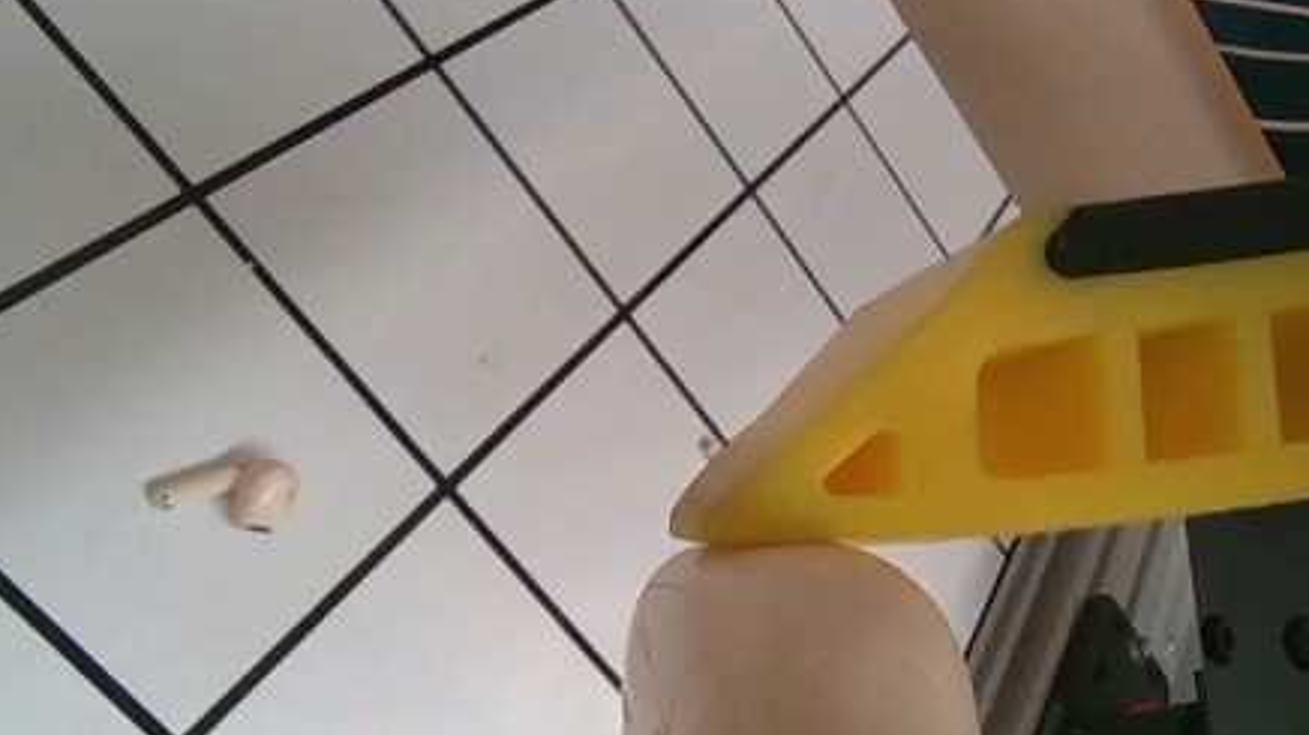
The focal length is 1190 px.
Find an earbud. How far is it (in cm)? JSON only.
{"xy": [232, 487], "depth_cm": 28.8}
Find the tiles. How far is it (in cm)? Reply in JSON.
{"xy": [85, 10], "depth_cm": 29.8}
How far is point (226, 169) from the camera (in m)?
0.31
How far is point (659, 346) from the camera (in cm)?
41.3
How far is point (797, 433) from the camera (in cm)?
9.5
